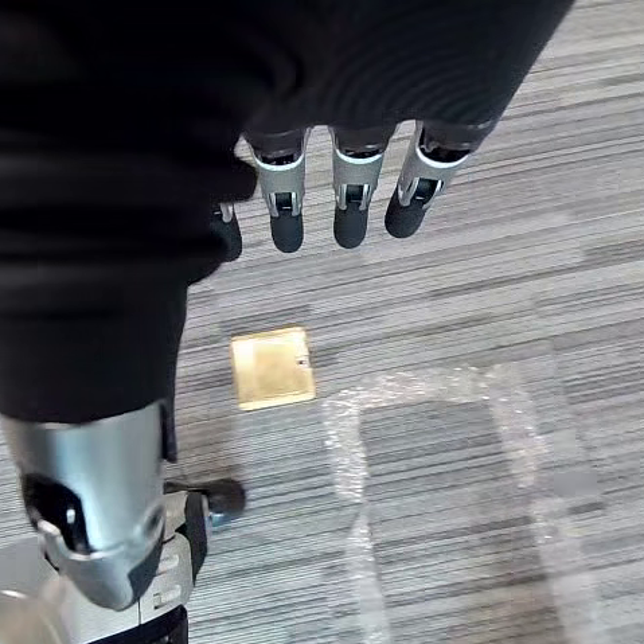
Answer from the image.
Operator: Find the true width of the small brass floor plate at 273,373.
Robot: About 10.9 centimetres.
